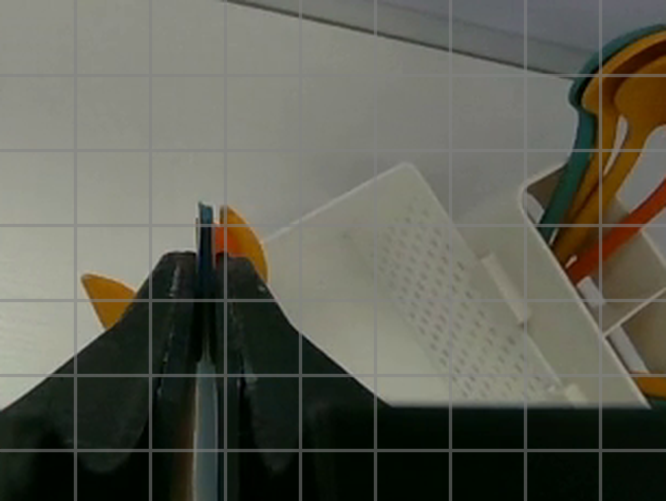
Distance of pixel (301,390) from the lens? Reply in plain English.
Pixel (301,390) lies at roughly 88 mm from the camera.

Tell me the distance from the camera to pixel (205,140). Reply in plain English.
The depth at pixel (205,140) is 464 mm.

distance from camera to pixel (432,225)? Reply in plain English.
The distance from the camera to pixel (432,225) is 389 mm.

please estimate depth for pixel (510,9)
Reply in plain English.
From where the picture was taken, pixel (510,9) is about 540 mm away.

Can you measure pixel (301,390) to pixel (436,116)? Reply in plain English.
Taking depth into account, pixel (301,390) and pixel (436,116) are 436 mm apart.

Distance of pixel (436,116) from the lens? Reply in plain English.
The distance from the camera to pixel (436,116) comes out to 509 mm.

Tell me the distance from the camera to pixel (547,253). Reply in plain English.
The z-distance from the camera to pixel (547,253) is 334 mm.

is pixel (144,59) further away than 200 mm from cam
yep

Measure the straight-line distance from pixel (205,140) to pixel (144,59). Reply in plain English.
In the real scene, pixel (205,140) and pixel (144,59) are separated by 59 mm, point to point.

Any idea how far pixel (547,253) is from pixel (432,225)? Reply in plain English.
The direct distance between pixel (547,253) and pixel (432,225) works out to 66 mm.

